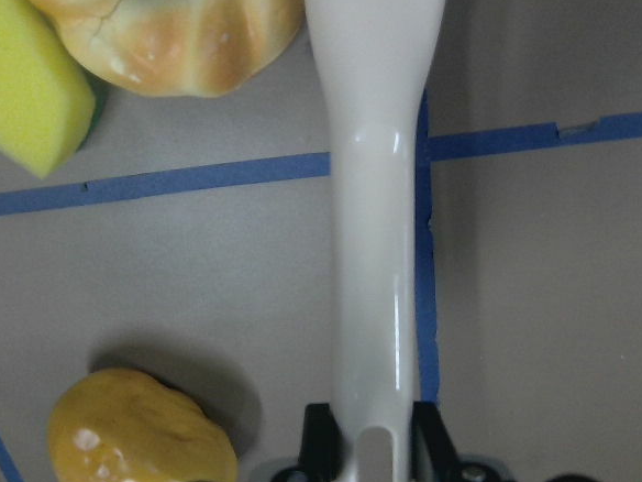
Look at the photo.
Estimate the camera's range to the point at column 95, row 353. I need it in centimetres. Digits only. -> 25.3
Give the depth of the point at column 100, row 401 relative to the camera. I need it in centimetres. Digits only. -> 22.5
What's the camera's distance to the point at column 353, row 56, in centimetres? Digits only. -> 12.9
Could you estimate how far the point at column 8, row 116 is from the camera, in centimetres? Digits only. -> 18.1
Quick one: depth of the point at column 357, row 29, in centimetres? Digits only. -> 12.7
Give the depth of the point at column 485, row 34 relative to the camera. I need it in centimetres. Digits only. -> 18.5
